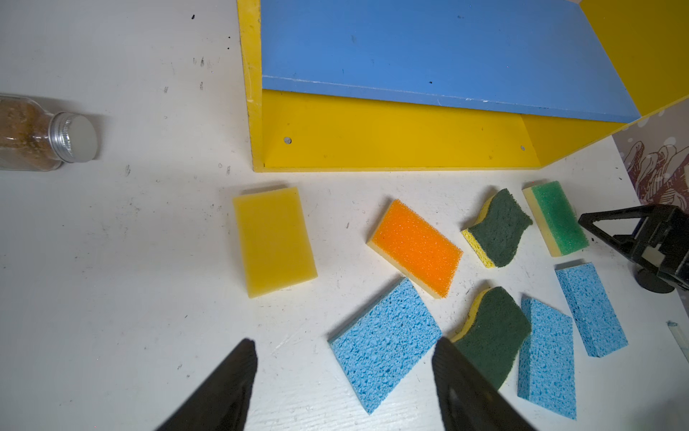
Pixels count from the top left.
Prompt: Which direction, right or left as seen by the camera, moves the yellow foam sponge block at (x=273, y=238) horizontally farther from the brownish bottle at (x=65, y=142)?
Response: right

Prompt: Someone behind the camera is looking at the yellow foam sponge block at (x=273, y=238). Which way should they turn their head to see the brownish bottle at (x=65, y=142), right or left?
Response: left

